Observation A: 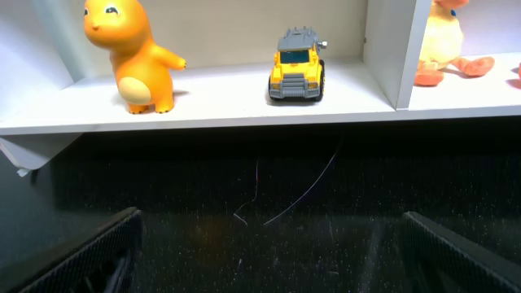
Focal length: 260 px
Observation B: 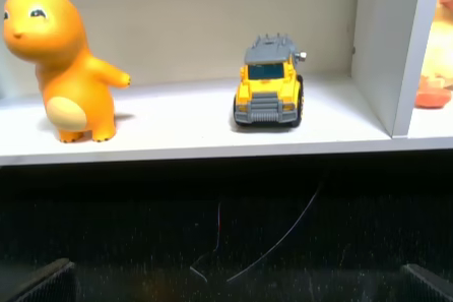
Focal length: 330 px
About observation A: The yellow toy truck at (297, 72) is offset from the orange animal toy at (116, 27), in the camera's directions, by 18.9 cm right, 4.3 cm down and 1.3 cm forward.
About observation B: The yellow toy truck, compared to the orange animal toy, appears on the right side in the image.
